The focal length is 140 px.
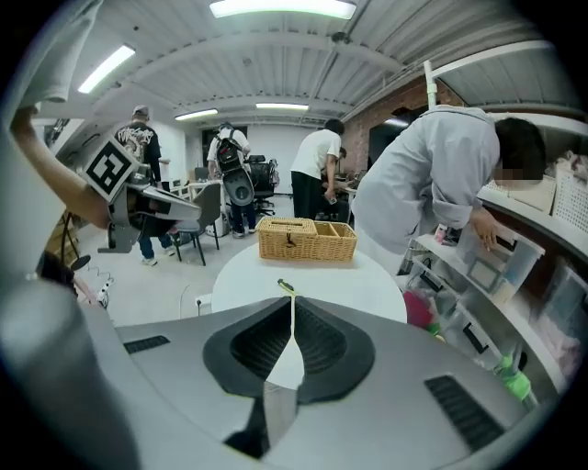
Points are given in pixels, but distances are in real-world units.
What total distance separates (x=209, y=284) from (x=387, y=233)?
142.5 cm

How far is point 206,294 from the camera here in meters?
1.042

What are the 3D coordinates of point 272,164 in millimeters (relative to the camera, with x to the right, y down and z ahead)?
(-549, -1623, 3059)

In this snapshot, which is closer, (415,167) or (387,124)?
(415,167)

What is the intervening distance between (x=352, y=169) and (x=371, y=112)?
1.391 m

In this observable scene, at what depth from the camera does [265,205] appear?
12.077ft

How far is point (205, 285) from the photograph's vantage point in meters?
1.117

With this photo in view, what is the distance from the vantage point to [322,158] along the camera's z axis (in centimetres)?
142.2

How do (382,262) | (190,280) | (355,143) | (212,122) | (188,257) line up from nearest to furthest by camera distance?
(382,262), (190,280), (188,257), (355,143), (212,122)

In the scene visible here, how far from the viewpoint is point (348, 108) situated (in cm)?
287.6

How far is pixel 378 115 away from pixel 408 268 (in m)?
2.694

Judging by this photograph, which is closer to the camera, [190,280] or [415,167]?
[415,167]

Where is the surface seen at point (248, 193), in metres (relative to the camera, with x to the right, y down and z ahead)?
(-0.565, -0.484, 1.583)

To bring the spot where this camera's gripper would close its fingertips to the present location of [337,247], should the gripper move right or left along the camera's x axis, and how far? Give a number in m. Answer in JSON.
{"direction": "right", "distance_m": 0.136}

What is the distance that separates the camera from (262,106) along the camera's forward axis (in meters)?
2.575

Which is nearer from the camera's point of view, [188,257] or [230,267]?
[230,267]

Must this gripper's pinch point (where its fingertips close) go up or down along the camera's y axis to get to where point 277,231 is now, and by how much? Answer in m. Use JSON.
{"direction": "up", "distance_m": 0.058}

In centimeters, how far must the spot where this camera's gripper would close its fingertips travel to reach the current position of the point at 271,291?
23.4

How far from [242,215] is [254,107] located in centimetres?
361.2

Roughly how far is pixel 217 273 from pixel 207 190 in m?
0.817

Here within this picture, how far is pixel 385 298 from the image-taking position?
30.3 centimetres

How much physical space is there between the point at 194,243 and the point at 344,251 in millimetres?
1929

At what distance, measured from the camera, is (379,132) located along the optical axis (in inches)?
56.61

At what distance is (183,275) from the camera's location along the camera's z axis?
1161mm

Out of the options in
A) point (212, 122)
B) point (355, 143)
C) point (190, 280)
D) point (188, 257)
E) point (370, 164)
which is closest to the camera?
point (190, 280)

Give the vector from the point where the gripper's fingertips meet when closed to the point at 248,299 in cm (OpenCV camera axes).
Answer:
(-9.9, 9.6, 18.1)

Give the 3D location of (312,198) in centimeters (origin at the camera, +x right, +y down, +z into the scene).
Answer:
(19.9, -40.8, 159.3)
